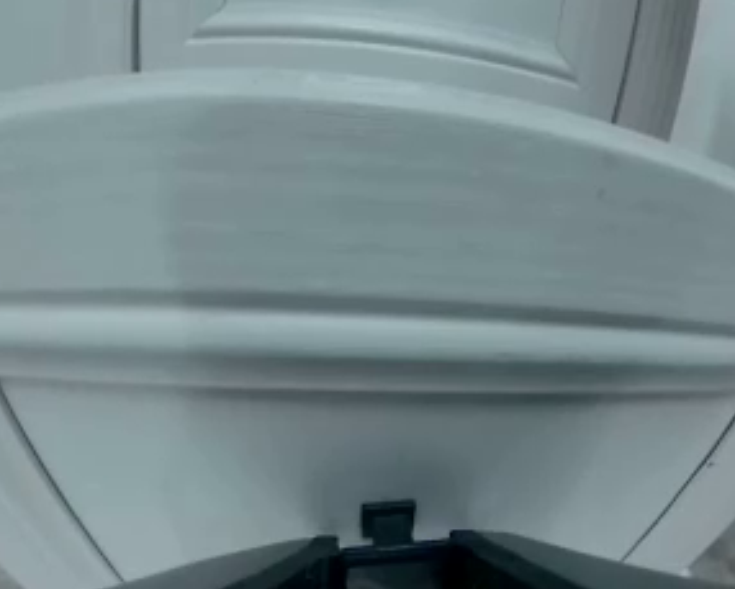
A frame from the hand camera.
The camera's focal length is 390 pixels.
(1) From where this photo was taken, how far away is the spot at column 463, row 75? Use a full sentence.
Solution: In this image, the depth of the spot at column 463, row 75 is roughly 213 mm.
(2) The spot at column 291, row 65 is less than 310 mm from camera, true?
Solution: Yes.
(3) What's the z-distance of the spot at column 492, row 11 from the camera? Use a full sentence.
Solution: The spot at column 492, row 11 is at a depth of 199 mm.
(4) Estimate how far the spot at column 291, row 65 lies from the spot at column 463, row 75 in the physical scene. Use a full sentence.
Solution: The Euclidean distance from the spot at column 463, row 75 to the spot at column 291, row 65 measures 97 mm.
(5) How far do you reckon the spot at column 492, row 11 is from the spot at column 271, row 3? Use a full sentence.
Solution: The spot at column 492, row 11 and the spot at column 271, row 3 are 122 mm apart.
